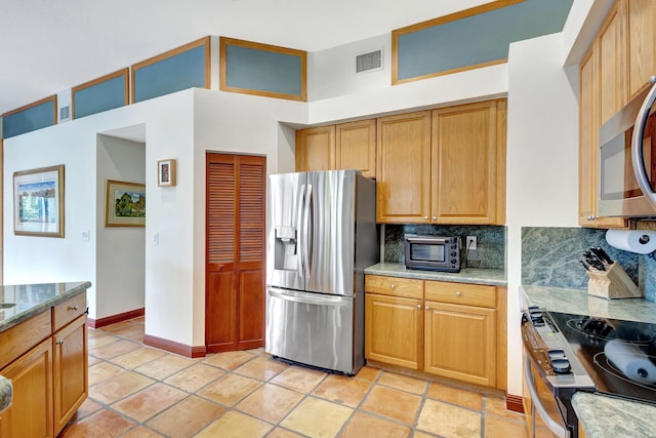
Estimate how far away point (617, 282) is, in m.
1.806
